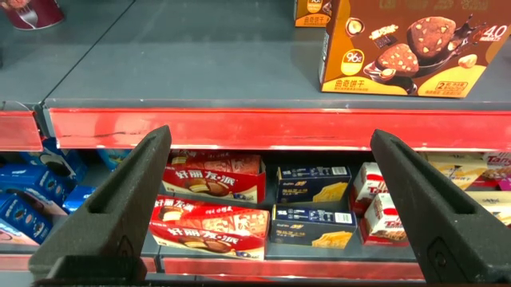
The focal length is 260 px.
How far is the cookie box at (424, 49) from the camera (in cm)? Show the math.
True span ≈ 14.3 cm
Edges: (323, 49), (499, 49)
Span in the image = 499 - 323 = 176 px
Depth = focal length * true span / span in the image = 260 * 14.3 / 176 = 21.1 cm
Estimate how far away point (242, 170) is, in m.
0.58
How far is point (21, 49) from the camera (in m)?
0.33
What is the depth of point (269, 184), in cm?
66.4
